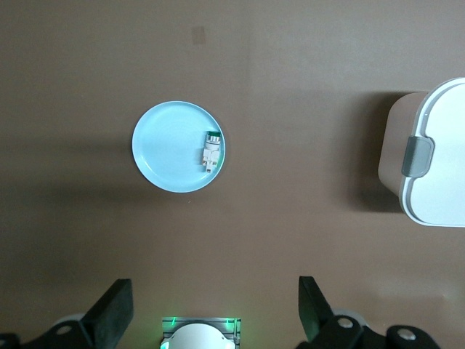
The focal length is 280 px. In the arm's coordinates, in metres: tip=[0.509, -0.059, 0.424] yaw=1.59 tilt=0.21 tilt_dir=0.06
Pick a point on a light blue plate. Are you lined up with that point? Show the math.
Light blue plate: pixel (170, 134)
Where the gripper would land: (227, 145)
Offset right in the image: about -0.114 m
Offset up in the image: about 0.025 m
Image right, in the arm's axes = (cos(yaw), sin(yaw)) = (cos(1.59), sin(1.59)) = (-0.019, 1.000)
Image up, in the arm's axes = (-sin(yaw), cos(yaw)) = (-1.000, -0.019)
Move = offset right * image right + offset up * image up = -0.114 * (-0.019, 1.000) + 0.025 * (-1.000, -0.019) = (-0.023, -0.114) m
Target = tip + move = (0.509, -0.059) + (-0.023, -0.114) = (0.486, -0.173) m
Length of the move = sqrt((-0.023)^2 + (-0.114)^2) = 0.116 m
Lined up (within 0.02 m)? 0.116 >= 0.02, so no
